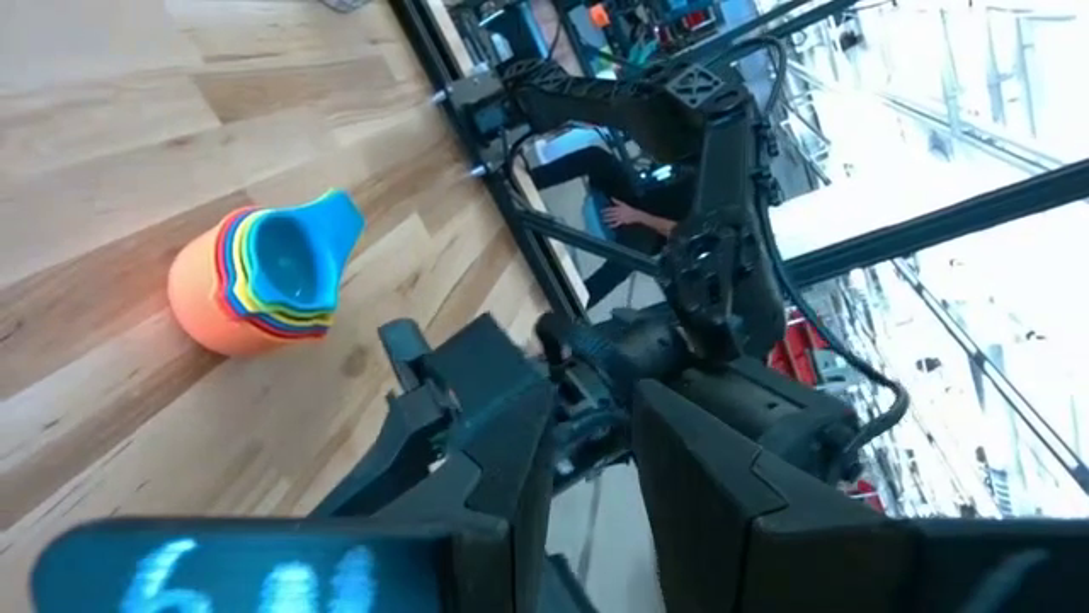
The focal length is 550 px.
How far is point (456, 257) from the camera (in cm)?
64.0
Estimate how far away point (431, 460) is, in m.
0.27
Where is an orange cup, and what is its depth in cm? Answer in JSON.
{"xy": [225, 332], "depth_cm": 30.6}
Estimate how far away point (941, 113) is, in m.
4.31
